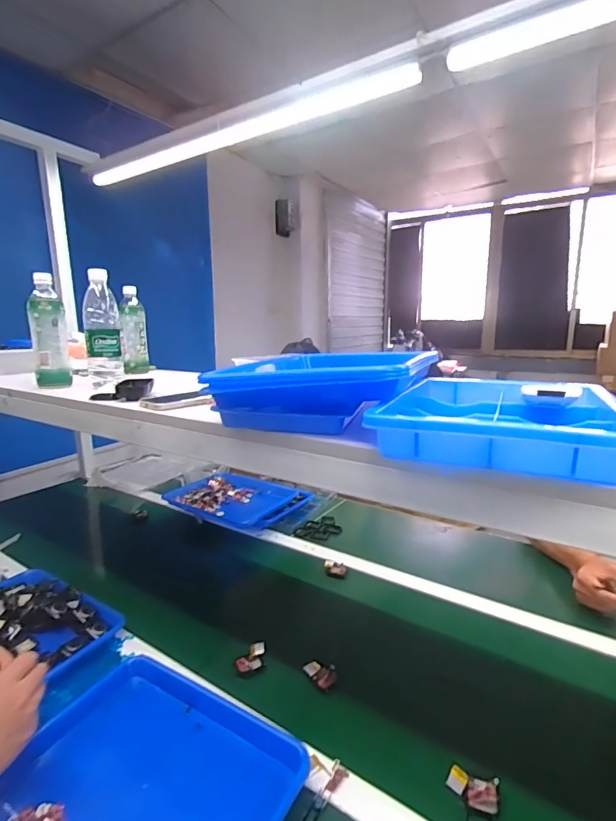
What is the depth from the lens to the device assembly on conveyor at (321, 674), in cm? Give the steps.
Edge pixels: (308, 662), (331, 688)
True size across the view ≈ 5.4 cm
Size in pixels = √((331 − 308)² + (688 − 662)²) = 35 px
Focal length ≈ 430 px
Depth = focal length × true size / size in pixels = 430 × 5.4 / 35 = 66.3 cm
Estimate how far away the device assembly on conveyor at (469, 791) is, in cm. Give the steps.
Edge pixels: (445, 782), (499, 800)
True size across the view ≈ 6.7 cm
Size in pixels = √((499 − 445)² + (800 − 782)²) = 57 px
Depth = focal length × true size / size in pixels = 430 × 6.7 / 57 = 50.5 cm
